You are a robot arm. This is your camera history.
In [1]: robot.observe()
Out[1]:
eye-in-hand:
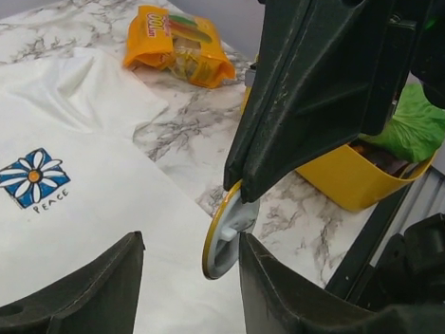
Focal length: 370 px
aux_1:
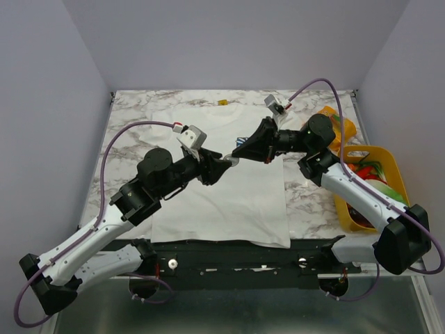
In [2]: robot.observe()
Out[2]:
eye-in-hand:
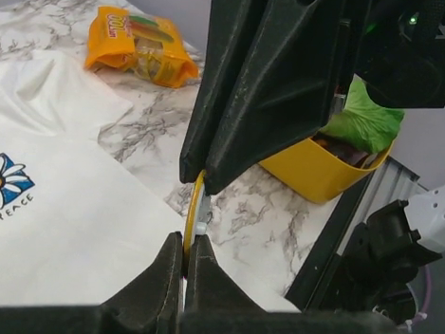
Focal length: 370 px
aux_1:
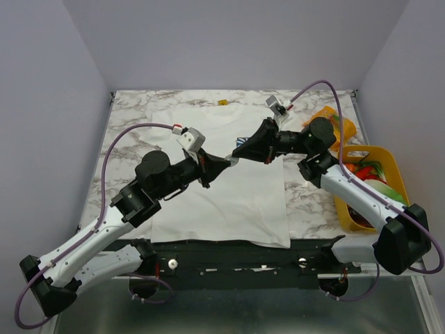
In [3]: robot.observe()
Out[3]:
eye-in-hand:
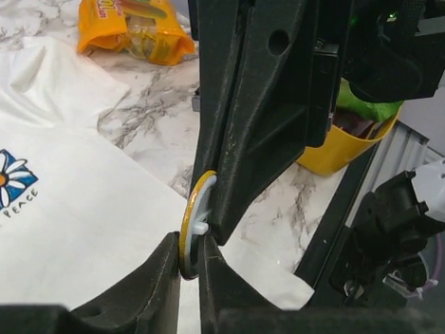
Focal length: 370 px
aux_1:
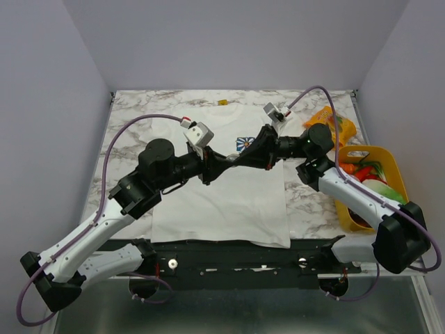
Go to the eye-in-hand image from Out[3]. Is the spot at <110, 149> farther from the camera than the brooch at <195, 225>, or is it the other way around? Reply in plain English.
The more distant is the spot at <110, 149>.
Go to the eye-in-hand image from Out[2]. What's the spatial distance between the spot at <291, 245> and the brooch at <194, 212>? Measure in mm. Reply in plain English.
It's about 465 mm.
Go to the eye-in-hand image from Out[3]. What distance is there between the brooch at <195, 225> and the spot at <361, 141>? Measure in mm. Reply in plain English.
Approximately 454 mm.
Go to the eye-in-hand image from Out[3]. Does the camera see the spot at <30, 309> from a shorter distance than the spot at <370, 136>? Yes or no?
yes
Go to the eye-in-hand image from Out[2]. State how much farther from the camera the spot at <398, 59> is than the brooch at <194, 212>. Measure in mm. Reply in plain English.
Roughly 103 mm.
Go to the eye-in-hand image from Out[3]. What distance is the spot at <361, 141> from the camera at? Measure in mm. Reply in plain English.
Estimated at 539 mm.
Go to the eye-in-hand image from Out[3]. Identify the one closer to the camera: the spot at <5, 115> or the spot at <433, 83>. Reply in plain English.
I'd say the spot at <433, 83>.
